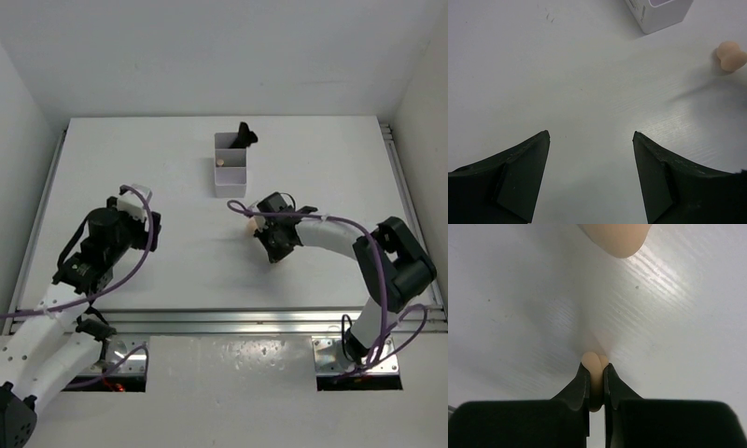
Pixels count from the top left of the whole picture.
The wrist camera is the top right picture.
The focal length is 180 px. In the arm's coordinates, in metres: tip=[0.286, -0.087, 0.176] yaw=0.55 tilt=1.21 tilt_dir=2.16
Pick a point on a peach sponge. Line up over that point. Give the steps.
Peach sponge: pixel (730, 56)
Where the gripper would land: (604, 156)
Offset right in the image ≈ 0.223 m
Offset up in the image ≈ 0.160 m
Image right, in the arm's axes = (cos(yaw), sin(yaw)) = (cos(0.55), sin(0.55)) = (0.853, 0.523)
Image up, in the arm's axes = (-sin(yaw), cos(yaw)) = (-0.523, 0.853)
Move = offset right · image right + offset up · image up = 0.223 · (0.853, 0.523) + 0.160 · (-0.523, 0.853) = (0.107, 0.253) m
New position = tip + move = (0.286, -0.087) + (0.107, 0.253) = (0.393, 0.166) m
Distance to move = √(0.107² + 0.253²) = 0.275 m
Lined up to begin with (within 0.02 m)? 0.275 ≥ 0.02, so no
